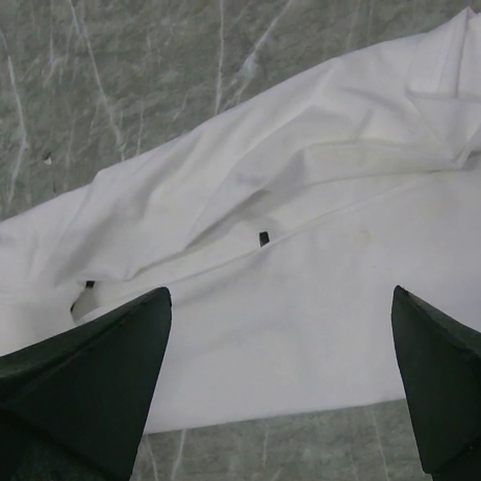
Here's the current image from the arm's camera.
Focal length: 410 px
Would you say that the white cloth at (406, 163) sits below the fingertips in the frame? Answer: No.
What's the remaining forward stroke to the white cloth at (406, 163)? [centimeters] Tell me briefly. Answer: 14.0 cm ahead.
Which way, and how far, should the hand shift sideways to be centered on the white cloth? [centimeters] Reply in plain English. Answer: 8.0 cm to the right to line up with the white cloth.
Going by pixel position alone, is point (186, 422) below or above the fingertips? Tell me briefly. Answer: Point (186, 422) appears below the fingertips in the picture.
